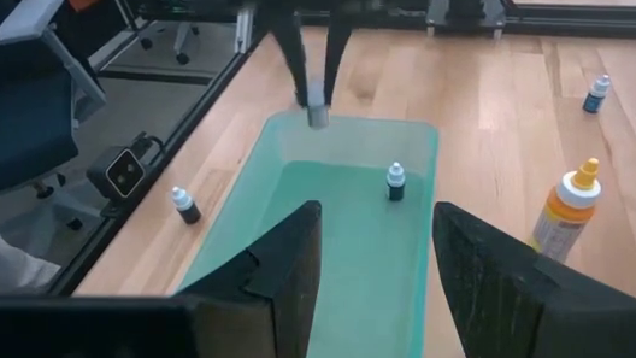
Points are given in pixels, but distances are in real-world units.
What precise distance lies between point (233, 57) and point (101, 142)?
1.542 metres

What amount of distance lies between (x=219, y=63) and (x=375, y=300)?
2.198 meters

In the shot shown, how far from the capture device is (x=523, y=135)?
46.4 cm

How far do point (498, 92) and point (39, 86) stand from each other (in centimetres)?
139.2

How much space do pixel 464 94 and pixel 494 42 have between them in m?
0.156

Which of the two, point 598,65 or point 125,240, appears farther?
point 598,65

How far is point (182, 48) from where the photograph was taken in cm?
247.3

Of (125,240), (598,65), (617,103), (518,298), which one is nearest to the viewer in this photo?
(518,298)

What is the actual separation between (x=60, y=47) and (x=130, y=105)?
99.6 centimetres

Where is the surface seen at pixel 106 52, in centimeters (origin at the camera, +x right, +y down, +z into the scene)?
(-137.4, -82.5, 257.8)

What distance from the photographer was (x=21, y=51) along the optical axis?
124.4cm

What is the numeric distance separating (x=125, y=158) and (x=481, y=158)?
406 mm

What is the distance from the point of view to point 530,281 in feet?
0.205

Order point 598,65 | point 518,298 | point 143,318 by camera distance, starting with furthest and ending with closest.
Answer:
point 598,65 → point 518,298 → point 143,318

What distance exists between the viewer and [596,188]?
28.5 centimetres

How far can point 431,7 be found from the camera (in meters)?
0.650

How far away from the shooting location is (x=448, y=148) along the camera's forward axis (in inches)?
18.28

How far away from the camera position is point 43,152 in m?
1.107

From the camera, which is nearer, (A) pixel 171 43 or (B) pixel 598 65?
(B) pixel 598 65

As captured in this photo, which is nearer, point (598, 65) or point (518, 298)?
point (518, 298)

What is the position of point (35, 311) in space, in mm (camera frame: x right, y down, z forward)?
(-26, 12, 38)

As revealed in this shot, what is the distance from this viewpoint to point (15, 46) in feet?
4.034

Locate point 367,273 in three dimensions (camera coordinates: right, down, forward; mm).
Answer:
(47, 88, 368)
